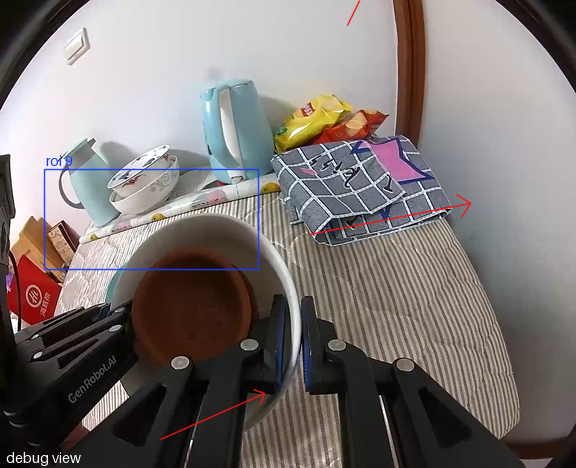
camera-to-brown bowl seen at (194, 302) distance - 121 millimetres
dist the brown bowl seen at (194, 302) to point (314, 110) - 437 millimetres
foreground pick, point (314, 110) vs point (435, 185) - Point (435, 185)
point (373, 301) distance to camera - 256 millimetres
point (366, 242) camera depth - 311 millimetres
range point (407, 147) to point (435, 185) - 97 millimetres
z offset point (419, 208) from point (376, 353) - 92 millimetres
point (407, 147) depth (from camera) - 346 millimetres
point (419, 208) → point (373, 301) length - 172 millimetres
